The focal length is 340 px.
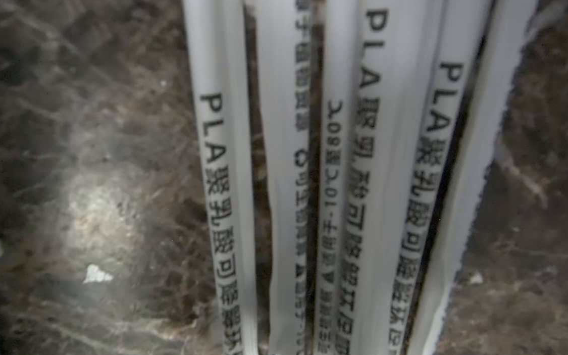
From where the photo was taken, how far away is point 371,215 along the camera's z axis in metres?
0.092

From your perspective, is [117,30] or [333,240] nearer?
[117,30]

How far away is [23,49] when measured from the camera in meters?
0.065

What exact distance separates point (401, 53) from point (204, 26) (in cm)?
4.3

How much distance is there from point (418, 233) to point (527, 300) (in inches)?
1.96

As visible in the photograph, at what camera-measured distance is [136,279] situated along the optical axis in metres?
0.090

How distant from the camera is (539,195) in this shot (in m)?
0.105

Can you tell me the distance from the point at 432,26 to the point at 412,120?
19 mm

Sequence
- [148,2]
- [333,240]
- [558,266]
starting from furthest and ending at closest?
[558,266] → [333,240] → [148,2]

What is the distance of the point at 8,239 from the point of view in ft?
0.257

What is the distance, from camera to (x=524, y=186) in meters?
0.103

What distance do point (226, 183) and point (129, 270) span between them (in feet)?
0.121

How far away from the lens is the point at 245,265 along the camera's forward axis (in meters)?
0.093

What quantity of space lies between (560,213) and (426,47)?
64 mm

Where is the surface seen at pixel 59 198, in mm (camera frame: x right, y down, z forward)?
(-56, 5, 77)

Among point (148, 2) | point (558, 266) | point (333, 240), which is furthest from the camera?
point (558, 266)

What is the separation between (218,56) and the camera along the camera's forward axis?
0.072m

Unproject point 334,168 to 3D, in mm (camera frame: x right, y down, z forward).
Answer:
(12, -2, 88)

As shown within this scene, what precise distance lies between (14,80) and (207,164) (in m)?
0.046

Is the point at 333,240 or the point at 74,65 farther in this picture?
the point at 333,240

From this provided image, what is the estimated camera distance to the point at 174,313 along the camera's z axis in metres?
0.096

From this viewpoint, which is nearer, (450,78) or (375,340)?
(450,78)

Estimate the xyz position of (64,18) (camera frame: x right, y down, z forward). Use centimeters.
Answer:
(-4.6, -3.1, 6.5)
